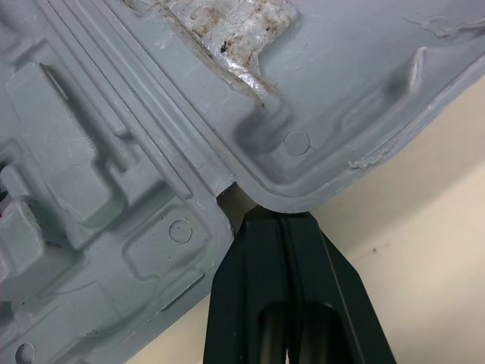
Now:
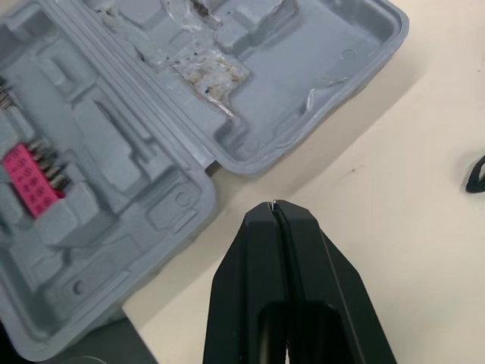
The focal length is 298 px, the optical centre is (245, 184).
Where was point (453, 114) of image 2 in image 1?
out of view
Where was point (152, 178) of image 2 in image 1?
[131, 200]
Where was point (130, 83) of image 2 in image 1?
[97, 39]
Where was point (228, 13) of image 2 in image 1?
out of view
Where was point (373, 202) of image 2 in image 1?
out of view
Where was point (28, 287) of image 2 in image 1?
out of view
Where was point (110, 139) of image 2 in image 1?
[63, 132]
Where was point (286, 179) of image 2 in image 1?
[349, 208]
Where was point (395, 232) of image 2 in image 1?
out of view
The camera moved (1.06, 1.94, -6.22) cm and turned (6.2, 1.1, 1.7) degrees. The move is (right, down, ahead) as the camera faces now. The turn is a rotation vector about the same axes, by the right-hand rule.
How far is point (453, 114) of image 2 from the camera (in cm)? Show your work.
In image 1: out of view, so can't triangulate
Depth: about 15.2 cm
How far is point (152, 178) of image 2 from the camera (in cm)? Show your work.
In image 1: (131, 200)
Lens distortion: small
Without the rotation = (131, 200) rotated by (-6.2, -1.1, -1.7) degrees = (124, 236)
Shift in y = 236 - 178 = 58 px
Pixels from centre = 236 - 184 = 52 px
Depth = (focal length * move down - pixels from centre * move ahead) / shift = (298 * 1.94 - 52 * (-6.22)) / 58 = (578.12 - (-323.44)) / 58 = 901.56 / 58 = 15.5 cm
